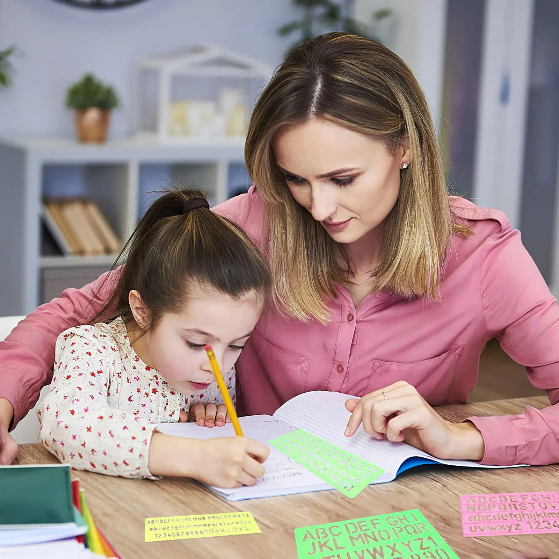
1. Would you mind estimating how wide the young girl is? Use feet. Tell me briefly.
In reality, the young girl is 1.0 ft wide.
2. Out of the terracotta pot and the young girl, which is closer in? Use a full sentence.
In this photo, of the terracotta pot and the young girl, the one closer to the camera is the young girl.
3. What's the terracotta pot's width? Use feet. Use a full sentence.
The width across the terracotta pot works out to 0.3 ft.
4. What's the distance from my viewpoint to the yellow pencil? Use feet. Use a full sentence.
From the viewpoint of this photo, the yellow pencil is 4.6 ft away.
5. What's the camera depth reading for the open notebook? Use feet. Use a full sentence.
The picture puts the open notebook at a depth of 5.1 ft.
